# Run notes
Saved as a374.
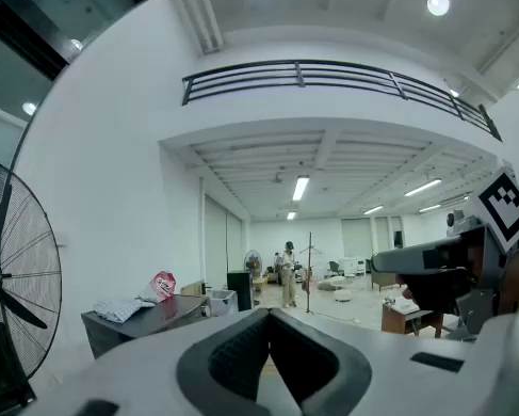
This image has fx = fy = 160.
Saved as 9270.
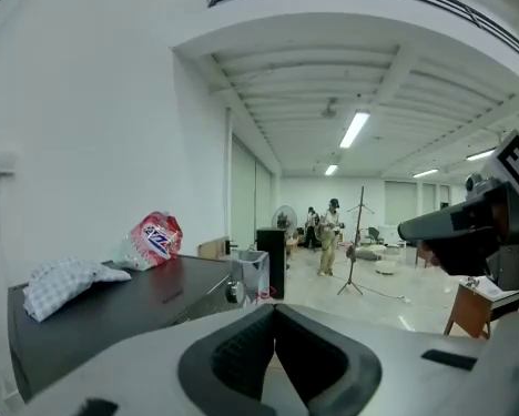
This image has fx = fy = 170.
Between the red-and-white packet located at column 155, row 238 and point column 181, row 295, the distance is 1.0ft.
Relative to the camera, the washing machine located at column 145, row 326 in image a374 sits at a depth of 1.6ft.
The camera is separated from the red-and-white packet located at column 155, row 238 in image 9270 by 1.7ft.
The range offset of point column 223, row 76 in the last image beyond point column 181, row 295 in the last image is 4.6ft.
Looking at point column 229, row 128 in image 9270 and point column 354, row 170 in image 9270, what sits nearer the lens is point column 229, row 128 in image 9270.
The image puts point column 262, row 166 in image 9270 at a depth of 15.1ft.
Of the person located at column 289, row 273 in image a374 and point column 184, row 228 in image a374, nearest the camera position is point column 184, row 228 in image a374.
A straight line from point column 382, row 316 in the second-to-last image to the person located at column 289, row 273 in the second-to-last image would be 7.8ft long.
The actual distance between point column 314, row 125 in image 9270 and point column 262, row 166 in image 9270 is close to 6.6ft.
